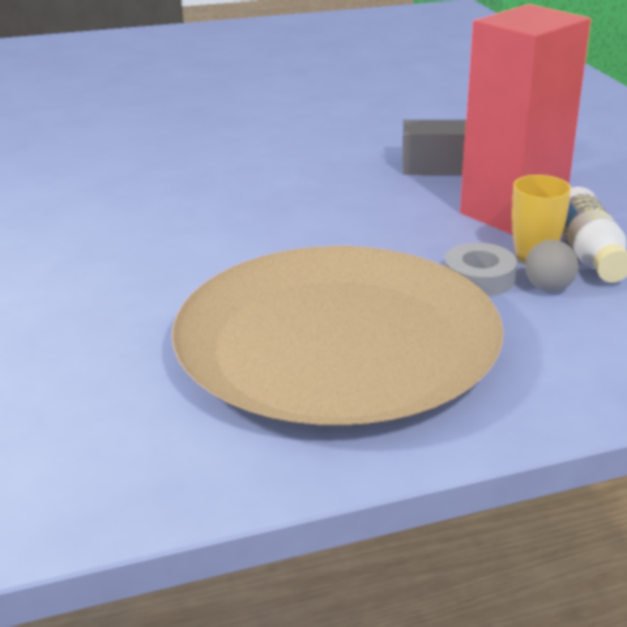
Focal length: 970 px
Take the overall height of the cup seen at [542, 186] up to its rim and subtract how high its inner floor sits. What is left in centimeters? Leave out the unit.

6.8

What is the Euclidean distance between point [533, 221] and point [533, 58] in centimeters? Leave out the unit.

13.8

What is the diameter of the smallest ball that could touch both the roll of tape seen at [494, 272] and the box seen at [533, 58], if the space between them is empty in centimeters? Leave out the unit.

6.0

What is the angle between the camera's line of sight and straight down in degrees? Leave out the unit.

58

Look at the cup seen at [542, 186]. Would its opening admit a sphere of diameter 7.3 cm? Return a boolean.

False

